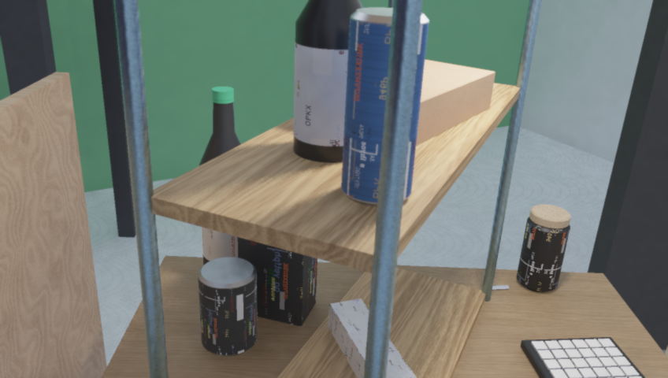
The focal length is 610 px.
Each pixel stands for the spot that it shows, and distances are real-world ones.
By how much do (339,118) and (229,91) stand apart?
15.12 inches

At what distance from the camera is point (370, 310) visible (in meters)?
0.385

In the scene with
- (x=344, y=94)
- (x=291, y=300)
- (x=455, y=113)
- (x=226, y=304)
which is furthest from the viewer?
(x=291, y=300)

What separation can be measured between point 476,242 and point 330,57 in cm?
247.8

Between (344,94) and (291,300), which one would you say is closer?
(344,94)

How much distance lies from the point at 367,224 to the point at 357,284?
539 mm

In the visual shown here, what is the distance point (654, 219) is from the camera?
1951 mm

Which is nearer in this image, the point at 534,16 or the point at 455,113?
the point at 455,113

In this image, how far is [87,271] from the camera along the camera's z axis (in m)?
1.013

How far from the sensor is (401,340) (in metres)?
0.816

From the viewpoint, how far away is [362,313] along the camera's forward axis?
2.633 feet

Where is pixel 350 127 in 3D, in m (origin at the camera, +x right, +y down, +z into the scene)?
(0.011, -0.043, 0.427)

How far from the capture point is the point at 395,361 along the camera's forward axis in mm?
716

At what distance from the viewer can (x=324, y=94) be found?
49.6 cm

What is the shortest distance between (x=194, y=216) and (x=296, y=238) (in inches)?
3.18

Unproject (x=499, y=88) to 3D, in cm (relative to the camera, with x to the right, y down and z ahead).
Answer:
(21.6, -13.1, 79.6)

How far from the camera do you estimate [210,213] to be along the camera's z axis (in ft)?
1.383

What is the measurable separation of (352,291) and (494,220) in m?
0.235

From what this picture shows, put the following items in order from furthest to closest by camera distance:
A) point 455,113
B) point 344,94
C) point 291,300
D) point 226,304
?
point 291,300 > point 226,304 > point 455,113 > point 344,94

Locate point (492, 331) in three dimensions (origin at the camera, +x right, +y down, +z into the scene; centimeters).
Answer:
(22.6, 20.2, 86.7)

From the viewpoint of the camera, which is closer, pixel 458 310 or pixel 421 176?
pixel 421 176

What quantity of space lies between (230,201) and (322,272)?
57.1cm

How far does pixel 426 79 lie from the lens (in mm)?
637
